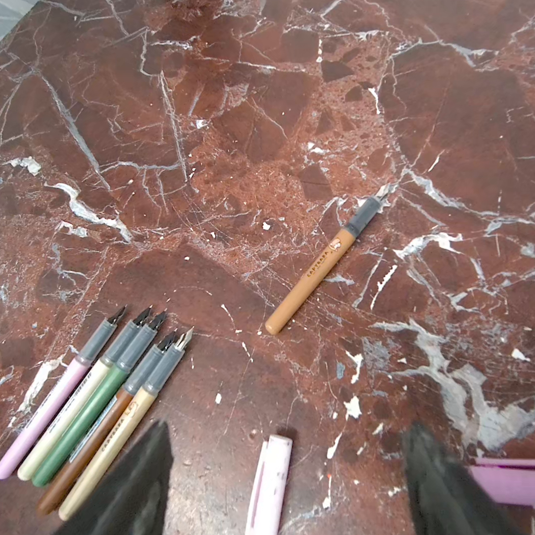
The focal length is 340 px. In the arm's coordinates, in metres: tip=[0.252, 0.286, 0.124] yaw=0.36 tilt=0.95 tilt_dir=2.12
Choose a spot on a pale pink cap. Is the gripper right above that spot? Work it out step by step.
Pale pink cap: at (271, 482)
Where the gripper would land: (328, 429)
Error right in the image ≈ -0.030 m
Error up in the image ≈ -0.024 m
Image right, in the arm's axes = (cos(yaw), sin(yaw)) = (cos(0.36), sin(0.36)) = (0.936, 0.352)
Image up, in the arm's axes = (-sin(yaw), cos(yaw)) = (-0.352, 0.936)
Move = error right · image right + error up · image up = -0.030 · (0.936, 0.352) + (-0.024) · (-0.352, 0.936) = (-0.020, -0.033) m
New position = tip + move = (0.252, 0.286) + (-0.020, -0.033) = (0.232, 0.253) m
Length of the move = √((-0.020)² + (-0.033)²) = 0.039 m
Lined up (within 0.02 m)? 0.039 ≥ 0.02, so no
